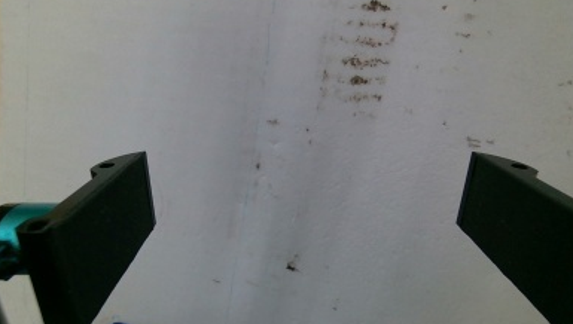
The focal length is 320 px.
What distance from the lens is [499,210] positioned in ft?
0.277

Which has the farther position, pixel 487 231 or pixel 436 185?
pixel 436 185

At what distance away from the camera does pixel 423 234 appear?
0.215m

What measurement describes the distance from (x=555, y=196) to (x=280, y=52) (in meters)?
0.170

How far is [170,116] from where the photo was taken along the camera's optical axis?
224mm

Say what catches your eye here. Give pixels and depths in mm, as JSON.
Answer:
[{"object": "brown smudges", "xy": [359, 81], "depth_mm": 205}]

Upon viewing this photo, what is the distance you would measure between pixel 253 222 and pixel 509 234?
0.552 feet

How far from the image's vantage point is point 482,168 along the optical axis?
0.090 metres

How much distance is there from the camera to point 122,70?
223mm

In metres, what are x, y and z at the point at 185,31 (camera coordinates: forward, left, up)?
(0.213, 0.068, 0.088)

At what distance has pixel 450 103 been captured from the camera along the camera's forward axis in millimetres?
200

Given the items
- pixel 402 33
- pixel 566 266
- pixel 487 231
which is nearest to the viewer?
pixel 566 266

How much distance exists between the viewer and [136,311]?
252 millimetres

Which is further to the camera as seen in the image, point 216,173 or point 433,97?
point 216,173

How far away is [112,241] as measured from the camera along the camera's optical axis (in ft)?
0.246

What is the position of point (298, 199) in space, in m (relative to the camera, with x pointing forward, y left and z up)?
(0.221, -0.008, -0.026)

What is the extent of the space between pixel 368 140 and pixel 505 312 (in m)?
0.145

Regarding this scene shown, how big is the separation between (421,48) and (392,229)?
117 millimetres
